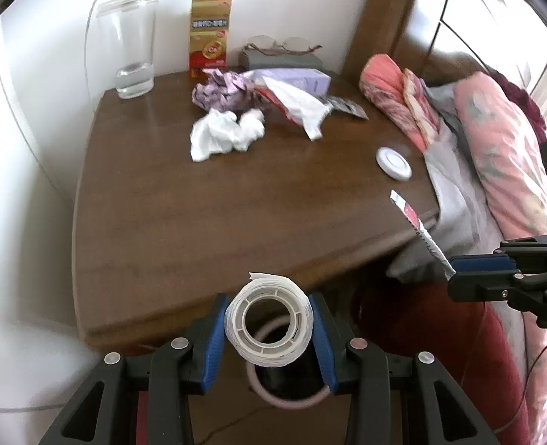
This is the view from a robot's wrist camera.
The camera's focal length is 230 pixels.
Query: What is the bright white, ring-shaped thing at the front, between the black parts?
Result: A roll of tape
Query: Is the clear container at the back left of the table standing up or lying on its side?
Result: It is standing upright.
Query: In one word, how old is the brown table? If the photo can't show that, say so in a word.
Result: Unknown
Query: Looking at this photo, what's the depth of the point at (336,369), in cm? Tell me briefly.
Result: 6.2 cm, roughly.
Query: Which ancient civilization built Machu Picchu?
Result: The Inca
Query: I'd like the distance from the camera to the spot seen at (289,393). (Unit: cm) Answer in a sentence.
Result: It's 33.6 cm away.
